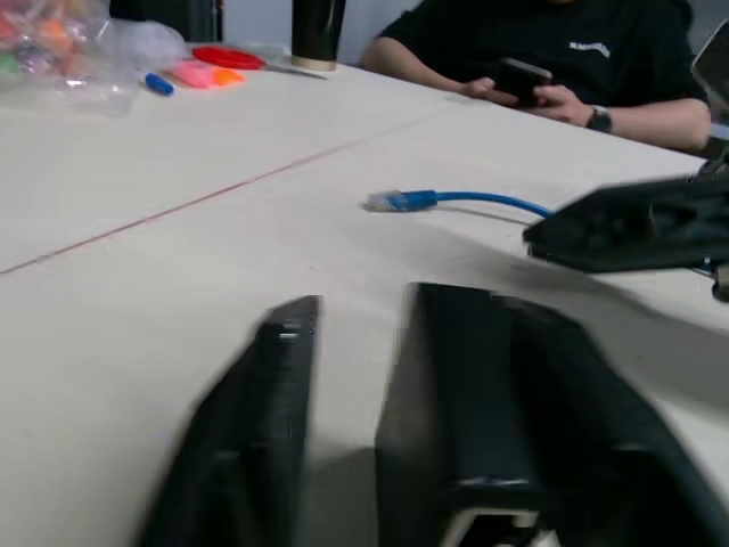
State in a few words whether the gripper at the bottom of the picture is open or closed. Open, with a visible gap
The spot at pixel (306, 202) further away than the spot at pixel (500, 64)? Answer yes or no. no
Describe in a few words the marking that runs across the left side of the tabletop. A thin red line
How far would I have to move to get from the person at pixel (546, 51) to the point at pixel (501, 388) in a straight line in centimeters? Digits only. 91.2
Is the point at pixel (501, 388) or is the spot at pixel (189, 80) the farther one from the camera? spot at pixel (189, 80)
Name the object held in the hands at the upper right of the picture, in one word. Phone
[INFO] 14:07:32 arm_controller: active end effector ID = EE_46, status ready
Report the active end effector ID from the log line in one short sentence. The active end effector ID is EE_46.
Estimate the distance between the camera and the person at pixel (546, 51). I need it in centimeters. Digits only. 81.4
